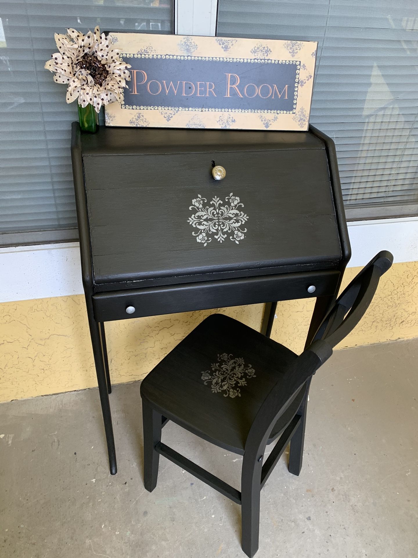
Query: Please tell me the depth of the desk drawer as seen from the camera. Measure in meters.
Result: 1.5 m
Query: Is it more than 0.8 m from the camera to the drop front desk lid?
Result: yes
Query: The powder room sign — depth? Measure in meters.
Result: 1.6 m
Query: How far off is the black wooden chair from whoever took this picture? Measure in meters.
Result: 1.5 m
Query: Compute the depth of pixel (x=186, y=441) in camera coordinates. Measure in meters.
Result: 1.9 m
